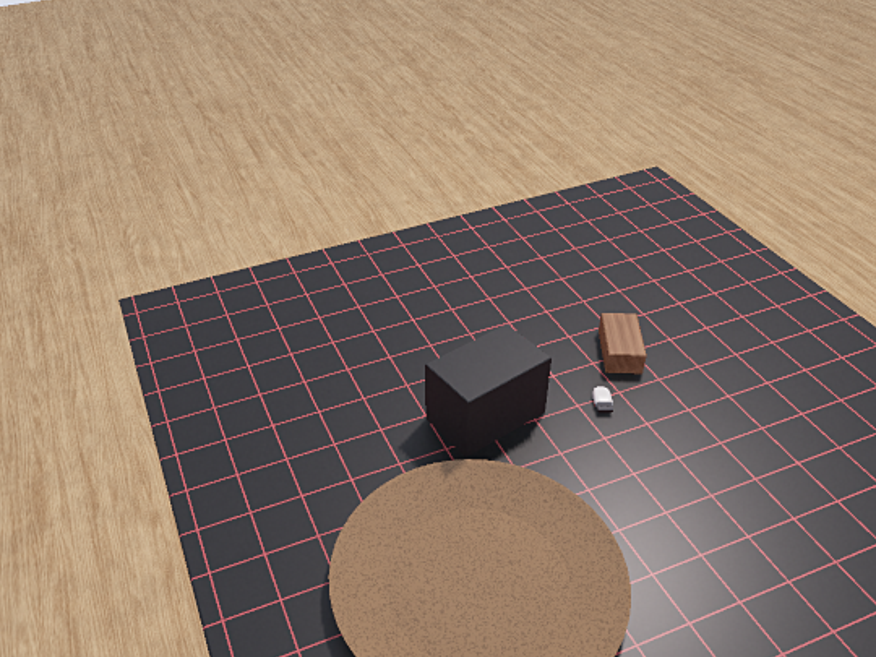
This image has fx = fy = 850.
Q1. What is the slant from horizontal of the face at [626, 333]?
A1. roughly 0 degrees

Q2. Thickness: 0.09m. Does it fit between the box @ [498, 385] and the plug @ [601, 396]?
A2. no

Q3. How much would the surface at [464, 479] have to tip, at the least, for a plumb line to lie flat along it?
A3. roughly 72 degrees

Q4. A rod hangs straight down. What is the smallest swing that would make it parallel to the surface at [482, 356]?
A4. roughly 90 degrees

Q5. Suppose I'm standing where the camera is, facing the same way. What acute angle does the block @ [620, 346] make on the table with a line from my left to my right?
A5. roughly 88 degrees

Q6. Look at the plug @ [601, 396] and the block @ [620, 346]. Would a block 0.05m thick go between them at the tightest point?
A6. no

